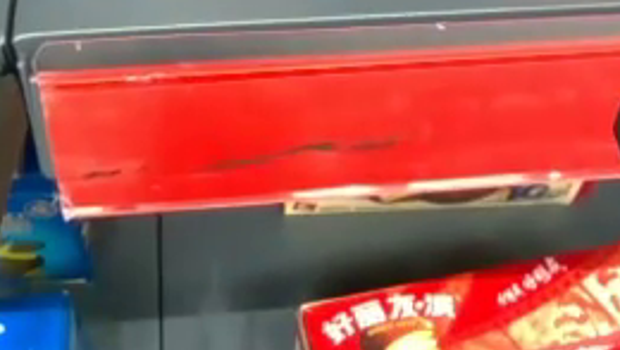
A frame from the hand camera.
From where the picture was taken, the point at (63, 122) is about 7 inches away.
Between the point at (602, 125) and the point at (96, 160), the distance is 5 inches.
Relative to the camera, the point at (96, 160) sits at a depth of 8 inches.
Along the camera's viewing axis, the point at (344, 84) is 8 inches out.
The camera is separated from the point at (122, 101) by 7 inches.
